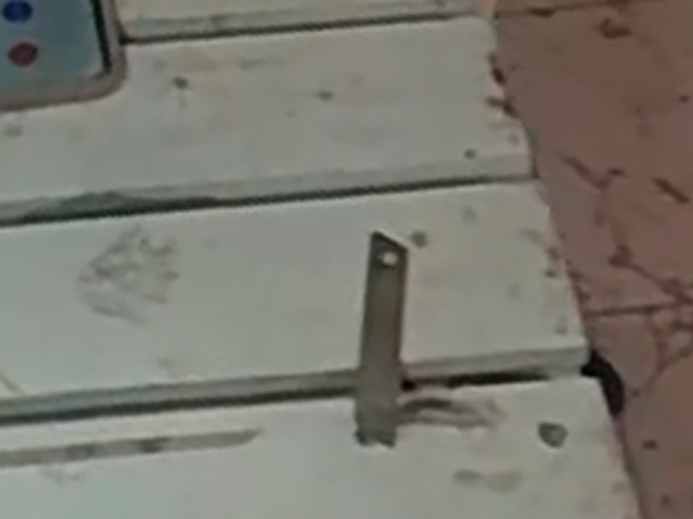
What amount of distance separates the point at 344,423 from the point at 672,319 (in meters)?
1.028

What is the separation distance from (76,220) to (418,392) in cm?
16.8

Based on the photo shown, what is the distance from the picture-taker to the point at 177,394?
0.726m

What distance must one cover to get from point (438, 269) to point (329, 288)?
0.047m

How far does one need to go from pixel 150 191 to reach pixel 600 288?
0.983 m

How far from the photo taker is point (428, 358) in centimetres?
74.8

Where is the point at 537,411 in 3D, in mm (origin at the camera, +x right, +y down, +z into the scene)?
(75, 60, 733)

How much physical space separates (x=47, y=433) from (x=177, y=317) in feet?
0.246

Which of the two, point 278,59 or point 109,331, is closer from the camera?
point 109,331

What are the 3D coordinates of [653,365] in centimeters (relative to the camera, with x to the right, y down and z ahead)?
(27.6, 9.6, 168.9)

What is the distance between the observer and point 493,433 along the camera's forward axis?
2.385 feet

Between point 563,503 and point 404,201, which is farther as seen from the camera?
point 404,201

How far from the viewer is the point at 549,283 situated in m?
0.768

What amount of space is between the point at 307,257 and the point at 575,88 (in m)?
1.120

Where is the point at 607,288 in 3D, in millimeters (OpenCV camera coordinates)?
(240, 26, 1716)

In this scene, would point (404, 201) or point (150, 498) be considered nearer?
point (150, 498)

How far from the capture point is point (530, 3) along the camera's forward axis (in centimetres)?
194.2

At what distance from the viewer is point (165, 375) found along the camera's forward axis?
2.392ft

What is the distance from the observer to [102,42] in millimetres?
820

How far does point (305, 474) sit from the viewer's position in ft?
2.334

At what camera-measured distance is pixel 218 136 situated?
80.4 cm
